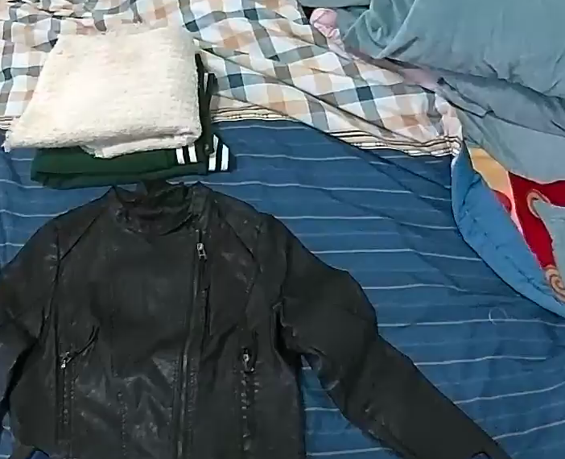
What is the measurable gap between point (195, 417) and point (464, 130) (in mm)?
690

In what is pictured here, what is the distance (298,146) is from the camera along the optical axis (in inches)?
33.98

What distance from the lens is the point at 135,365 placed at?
0.622 metres

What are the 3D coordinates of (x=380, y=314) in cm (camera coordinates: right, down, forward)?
(14.3, 12.1, 71.0)

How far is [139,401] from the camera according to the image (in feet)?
1.979

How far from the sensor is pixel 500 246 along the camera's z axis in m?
0.788

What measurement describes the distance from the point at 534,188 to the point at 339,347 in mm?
549

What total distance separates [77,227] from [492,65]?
28.49 inches

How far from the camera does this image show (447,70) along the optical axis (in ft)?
2.713

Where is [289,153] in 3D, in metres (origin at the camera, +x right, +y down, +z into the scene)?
(0.012, -0.131, 0.854)

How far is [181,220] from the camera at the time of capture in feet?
2.493

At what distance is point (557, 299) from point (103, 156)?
0.774m

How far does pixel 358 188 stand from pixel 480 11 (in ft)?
1.212

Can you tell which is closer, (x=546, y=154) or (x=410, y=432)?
(x=410, y=432)

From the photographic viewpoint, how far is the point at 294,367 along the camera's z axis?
2.122 ft

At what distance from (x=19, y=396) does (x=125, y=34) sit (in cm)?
60.9

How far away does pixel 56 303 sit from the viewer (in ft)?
2.193

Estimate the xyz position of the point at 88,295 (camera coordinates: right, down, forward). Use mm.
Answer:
(-281, 90, 678)

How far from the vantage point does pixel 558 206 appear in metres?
0.877

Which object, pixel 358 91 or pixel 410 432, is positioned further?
pixel 358 91
